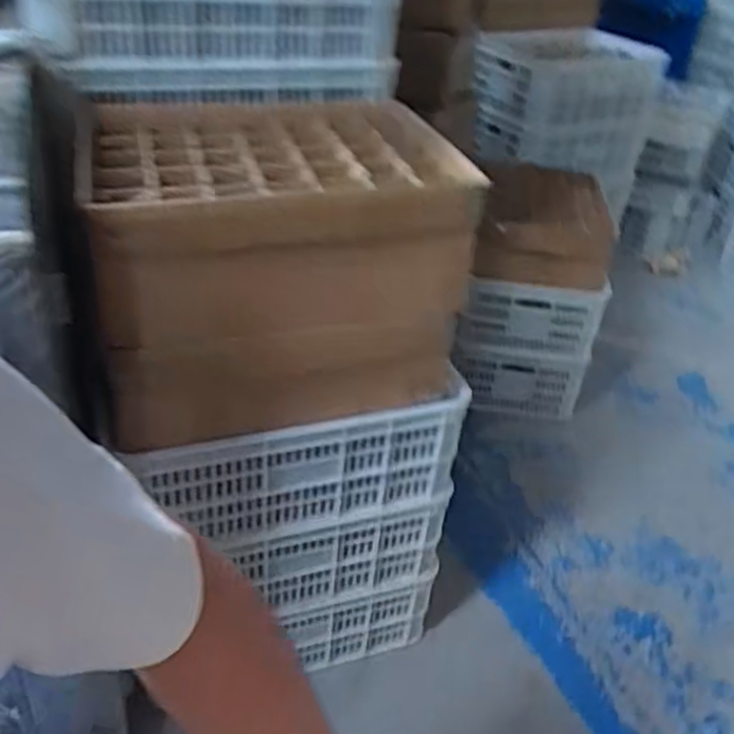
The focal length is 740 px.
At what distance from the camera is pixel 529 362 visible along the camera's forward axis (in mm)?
2330

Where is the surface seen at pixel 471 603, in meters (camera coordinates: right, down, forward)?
(0.253, 0.571, 1.797)

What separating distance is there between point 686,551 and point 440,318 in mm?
1300

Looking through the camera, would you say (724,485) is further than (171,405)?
Yes

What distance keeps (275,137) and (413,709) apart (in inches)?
48.06

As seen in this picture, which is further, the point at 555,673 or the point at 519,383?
the point at 519,383

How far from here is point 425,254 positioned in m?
1.082

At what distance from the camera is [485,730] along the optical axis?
1.577 metres

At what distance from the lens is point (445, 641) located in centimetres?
173.0

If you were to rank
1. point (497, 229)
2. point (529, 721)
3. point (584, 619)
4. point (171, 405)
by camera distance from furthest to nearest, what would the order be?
point (497, 229) > point (584, 619) > point (529, 721) > point (171, 405)

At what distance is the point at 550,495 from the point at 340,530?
0.994 meters

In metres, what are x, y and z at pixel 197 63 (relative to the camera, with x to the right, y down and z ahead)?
(-0.297, -0.531, 1.303)

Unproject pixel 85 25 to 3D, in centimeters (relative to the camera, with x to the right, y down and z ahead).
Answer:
(-47.8, -58.0, 126.3)

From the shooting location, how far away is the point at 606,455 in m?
2.304

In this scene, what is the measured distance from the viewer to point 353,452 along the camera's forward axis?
128.4 cm

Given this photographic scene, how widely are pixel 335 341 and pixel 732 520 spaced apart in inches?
62.06

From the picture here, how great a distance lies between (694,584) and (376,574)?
0.933 m

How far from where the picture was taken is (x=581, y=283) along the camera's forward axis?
6.942 feet

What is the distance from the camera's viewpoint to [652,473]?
225.3 cm

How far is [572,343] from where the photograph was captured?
224.7 cm

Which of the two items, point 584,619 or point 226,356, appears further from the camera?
point 584,619

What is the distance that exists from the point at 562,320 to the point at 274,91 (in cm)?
119.0

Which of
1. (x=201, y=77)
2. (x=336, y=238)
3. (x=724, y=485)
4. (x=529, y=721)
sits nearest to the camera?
(x=336, y=238)
